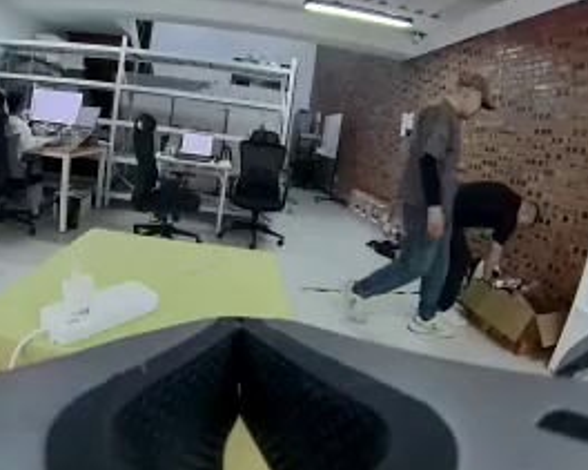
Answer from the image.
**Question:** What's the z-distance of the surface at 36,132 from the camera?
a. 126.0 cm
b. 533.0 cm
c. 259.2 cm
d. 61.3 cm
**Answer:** c

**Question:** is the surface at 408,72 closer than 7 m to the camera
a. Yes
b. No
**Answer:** a

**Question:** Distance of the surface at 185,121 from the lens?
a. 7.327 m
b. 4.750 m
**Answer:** b

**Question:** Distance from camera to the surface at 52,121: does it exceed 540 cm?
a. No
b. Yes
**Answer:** a

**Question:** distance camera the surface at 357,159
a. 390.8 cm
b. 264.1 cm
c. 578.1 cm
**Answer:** c

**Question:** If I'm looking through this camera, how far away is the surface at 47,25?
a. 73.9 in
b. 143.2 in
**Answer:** b

